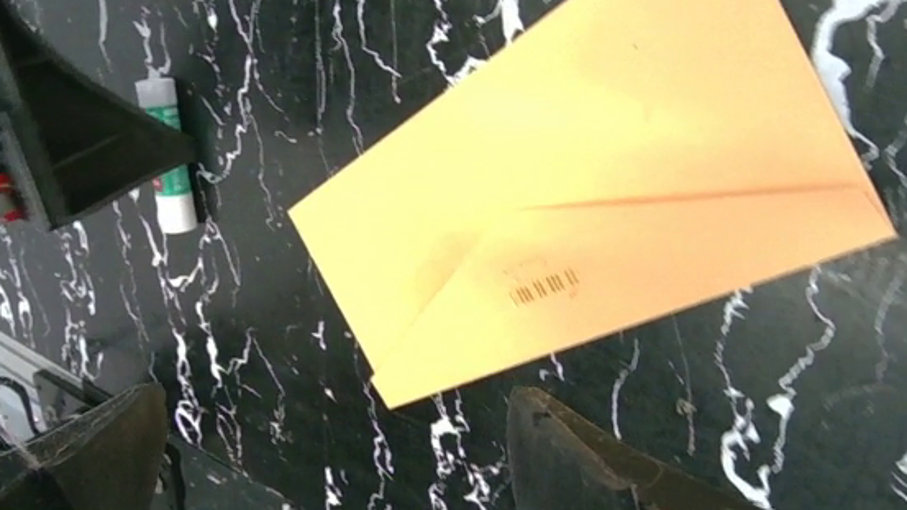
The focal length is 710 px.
The small glue stick — how far ahead of the fingertips along the approach axis?
=> Roughly 21.1cm ahead of the tips.
Is the small glue stick found on the right side of the jaws from the camera's view? (Y/N)
=> N
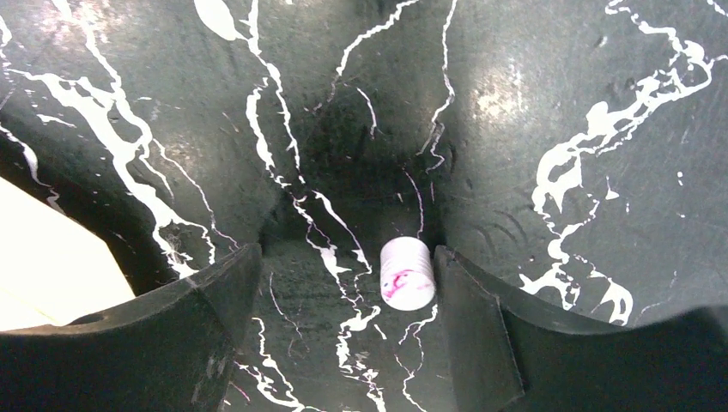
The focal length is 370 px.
Is the small white cap found on the right side of the jaws from the camera's view? (Y/N)
=> Y
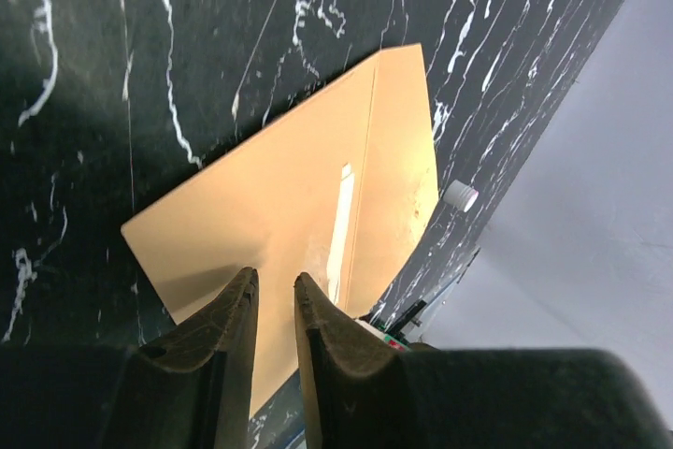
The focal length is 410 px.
Is the envelope found on the right side of the jaws from the camera's view? (Y/N)
=> Y
